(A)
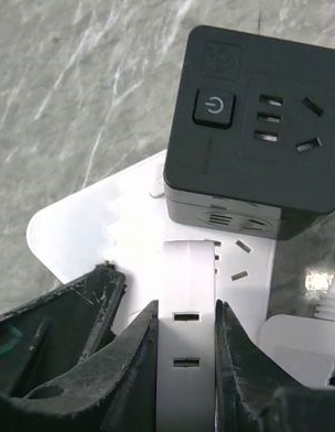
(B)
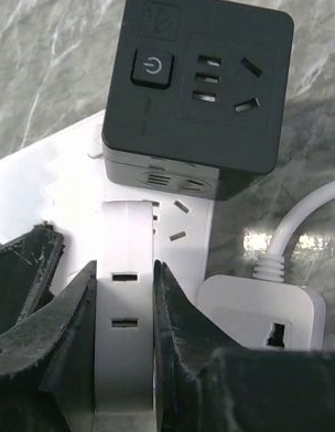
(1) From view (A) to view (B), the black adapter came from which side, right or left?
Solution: right
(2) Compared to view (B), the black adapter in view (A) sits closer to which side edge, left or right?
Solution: right
